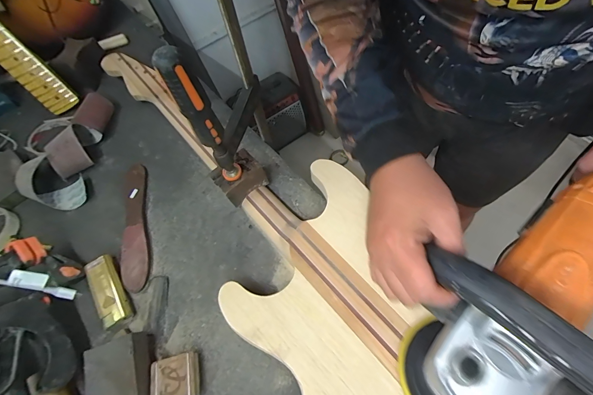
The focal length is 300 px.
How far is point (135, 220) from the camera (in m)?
0.479
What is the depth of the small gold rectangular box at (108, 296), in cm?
43.0
